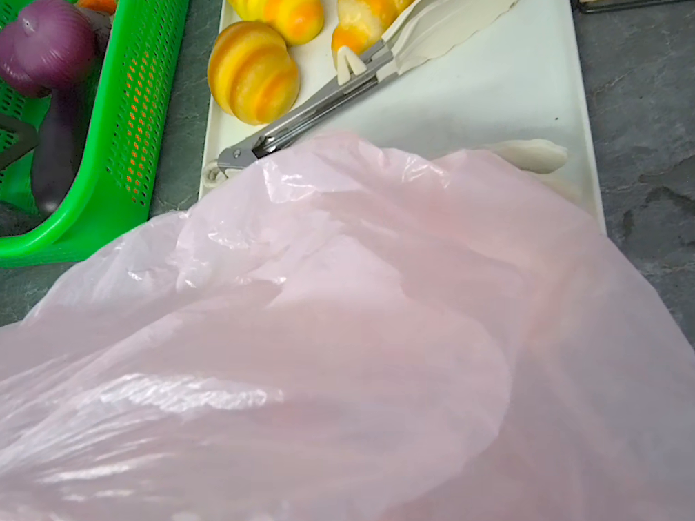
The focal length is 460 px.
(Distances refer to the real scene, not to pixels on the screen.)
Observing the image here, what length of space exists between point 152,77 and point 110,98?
0.256 ft

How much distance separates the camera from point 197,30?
0.464 meters

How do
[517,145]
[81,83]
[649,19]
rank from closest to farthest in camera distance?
[517,145] → [649,19] → [81,83]

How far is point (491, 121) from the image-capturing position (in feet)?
1.008

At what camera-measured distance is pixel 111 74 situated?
1.091 ft

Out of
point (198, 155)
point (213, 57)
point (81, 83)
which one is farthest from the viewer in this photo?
point (81, 83)

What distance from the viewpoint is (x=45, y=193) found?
1.259 feet

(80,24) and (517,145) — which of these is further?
(80,24)

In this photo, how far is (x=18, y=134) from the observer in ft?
1.164

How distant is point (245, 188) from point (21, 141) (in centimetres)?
25.9

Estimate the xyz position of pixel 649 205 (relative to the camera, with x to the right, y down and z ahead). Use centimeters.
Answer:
(15.5, -2.5, 26.2)

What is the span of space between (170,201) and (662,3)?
1.186 feet

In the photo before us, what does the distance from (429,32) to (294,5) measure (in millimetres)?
119

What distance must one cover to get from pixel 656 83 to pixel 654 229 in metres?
0.082

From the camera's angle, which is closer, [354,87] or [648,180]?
[648,180]

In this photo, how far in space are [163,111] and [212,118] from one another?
6.4cm

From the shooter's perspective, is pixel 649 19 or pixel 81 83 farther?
pixel 81 83

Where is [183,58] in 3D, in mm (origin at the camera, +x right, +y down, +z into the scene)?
(-165, -186, 460)

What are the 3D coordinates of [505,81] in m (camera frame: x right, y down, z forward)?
(0.097, -0.104, 0.314)

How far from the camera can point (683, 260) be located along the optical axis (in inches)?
9.74

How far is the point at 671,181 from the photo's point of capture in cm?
26.3

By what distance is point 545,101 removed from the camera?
0.977 feet

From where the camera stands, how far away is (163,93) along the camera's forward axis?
0.425m
